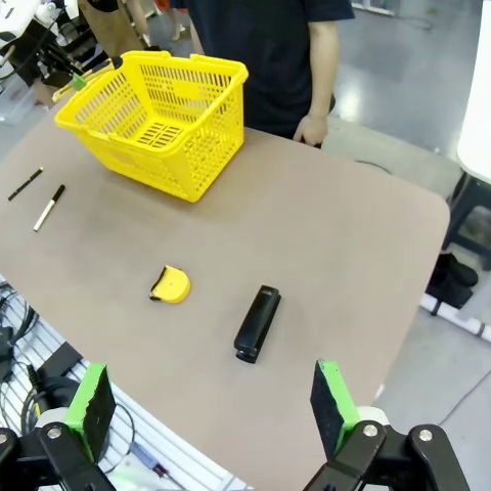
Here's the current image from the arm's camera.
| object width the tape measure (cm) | 6.1 |
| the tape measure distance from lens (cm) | 62.7 |
